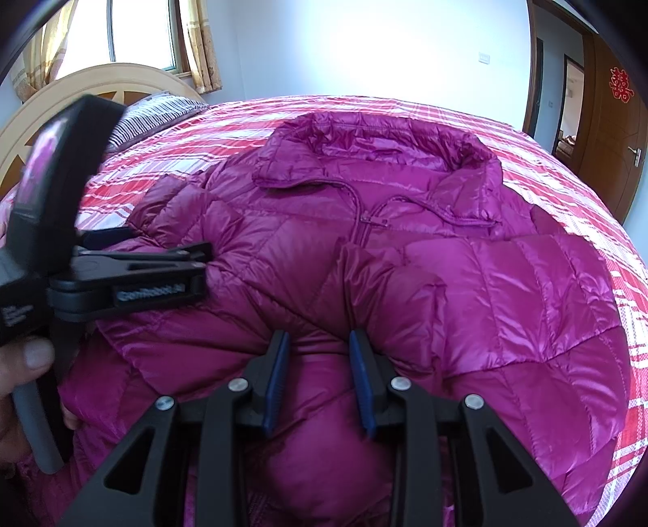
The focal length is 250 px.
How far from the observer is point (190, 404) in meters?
0.063

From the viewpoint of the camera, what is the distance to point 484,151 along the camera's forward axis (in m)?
0.181

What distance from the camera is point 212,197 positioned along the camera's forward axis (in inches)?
7.11

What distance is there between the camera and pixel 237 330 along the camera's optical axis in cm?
10.8

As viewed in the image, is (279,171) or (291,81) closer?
(279,171)

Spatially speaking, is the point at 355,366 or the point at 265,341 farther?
the point at 265,341

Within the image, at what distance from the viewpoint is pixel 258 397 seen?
66 mm

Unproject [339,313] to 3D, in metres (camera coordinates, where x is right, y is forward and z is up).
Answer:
(0.010, 0.111, -0.016)

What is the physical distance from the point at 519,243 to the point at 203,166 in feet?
1.295

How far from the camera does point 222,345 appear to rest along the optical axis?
0.340 feet

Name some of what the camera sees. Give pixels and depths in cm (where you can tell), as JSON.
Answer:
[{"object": "brown wooden door", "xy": [612, 134]}, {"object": "jacket", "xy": [506, 292], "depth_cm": 11.2}, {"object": "plaid quilt", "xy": [585, 204]}]

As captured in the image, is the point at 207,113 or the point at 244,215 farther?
the point at 207,113

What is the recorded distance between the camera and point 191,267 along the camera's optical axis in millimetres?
102

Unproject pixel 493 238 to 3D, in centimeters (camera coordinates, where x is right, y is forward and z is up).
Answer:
(13.7, 15.5, 3.0)

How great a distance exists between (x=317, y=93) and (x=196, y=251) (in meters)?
2.124

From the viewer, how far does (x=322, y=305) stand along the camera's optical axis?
11.2 cm

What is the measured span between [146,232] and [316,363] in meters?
0.165

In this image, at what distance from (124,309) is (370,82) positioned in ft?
7.015
